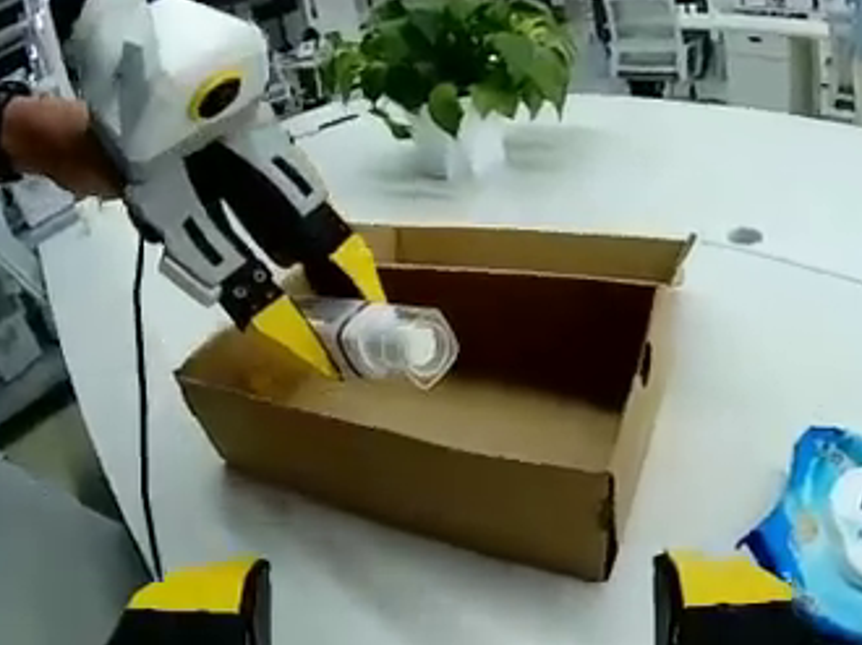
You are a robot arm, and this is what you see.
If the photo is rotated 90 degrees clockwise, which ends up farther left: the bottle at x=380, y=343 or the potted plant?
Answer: the bottle
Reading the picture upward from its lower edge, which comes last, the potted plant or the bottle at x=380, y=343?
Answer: the potted plant
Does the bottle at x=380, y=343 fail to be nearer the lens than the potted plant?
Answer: no
